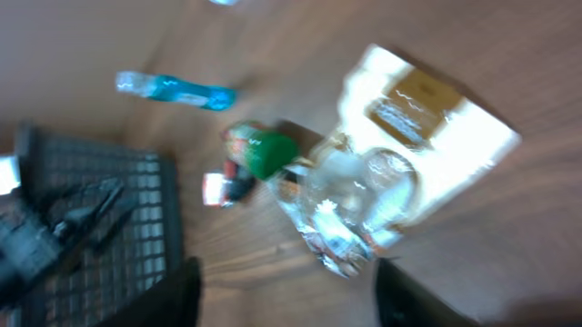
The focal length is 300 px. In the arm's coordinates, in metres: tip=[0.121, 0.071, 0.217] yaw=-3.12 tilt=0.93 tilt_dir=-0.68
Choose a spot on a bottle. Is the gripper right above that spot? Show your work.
Bottle: pixel (160, 87)
Where the gripper would land: (477, 225)
Error right in the picture ≈ -0.383 m
Error up in the picture ≈ 0.190 m
Picture right, in the arm's axes = (cos(yaw), sin(yaw)) = (cos(-3.12), sin(-3.12)) = (-1.000, -0.022)
Picture up, in the arm's axes = (-sin(yaw), cos(yaw)) = (0.022, -1.000)
Move = error right · picture right + error up · picture up = -0.383 · (-1.000, -0.022) + 0.190 · (0.022, -1.000) = (0.387, -0.182) m
Target = tip + move = (0.121, 0.071) + (0.387, -0.182) = (0.508, -0.111) m
Distance to move = √(0.387² + (-0.182)²) = 0.428 m
Lined up (within 0.02 m)? 0.428 ≥ 0.02, so no
